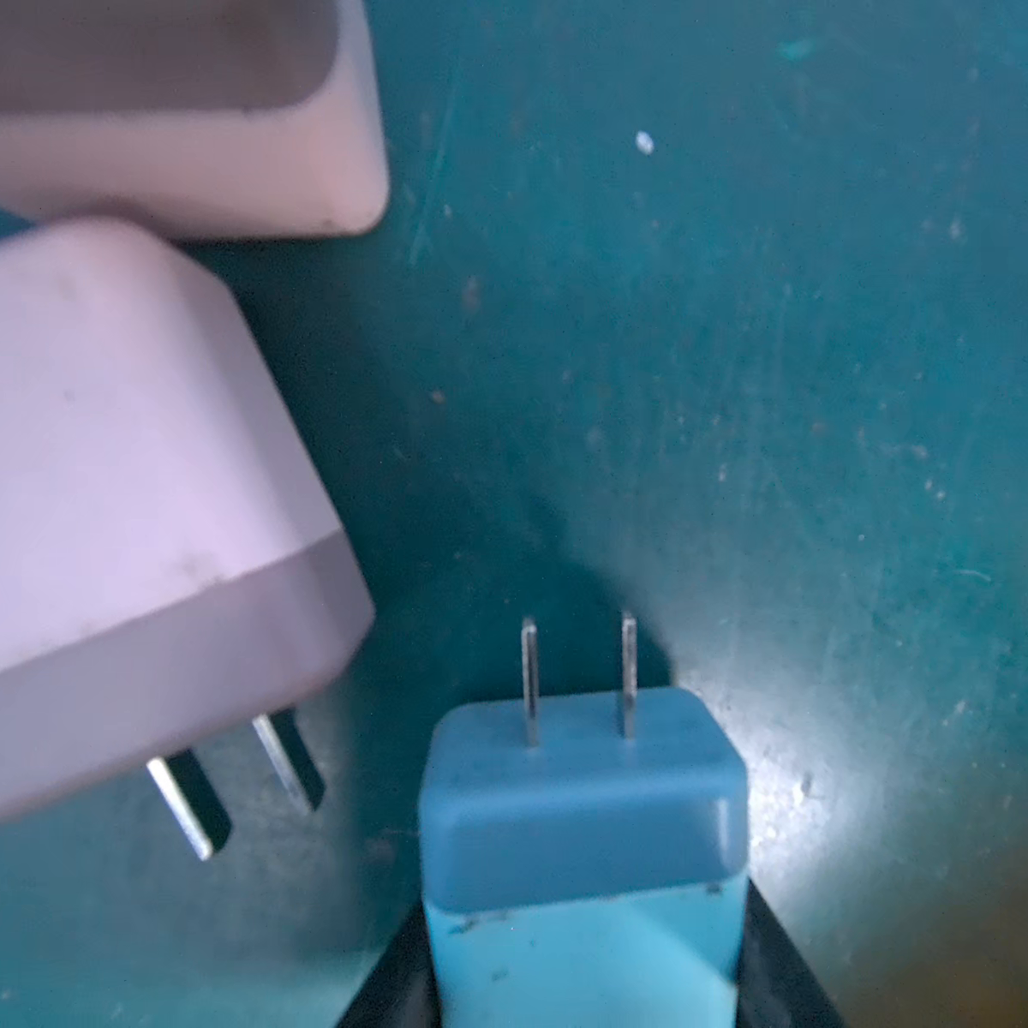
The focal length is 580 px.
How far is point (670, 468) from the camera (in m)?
0.08
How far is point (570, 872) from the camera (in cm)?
6.7
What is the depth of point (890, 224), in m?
0.08
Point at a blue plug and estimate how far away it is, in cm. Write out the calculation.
Pixel: (582, 797)
Edges: (420, 821), (747, 821)
Size in pixels = 747 - 420 = 327 px
Physical size ≈ 3.9 cm
Depth = focal length * physical size / size in pixels = 580 * 3.9 / 327 = 6.9 cm
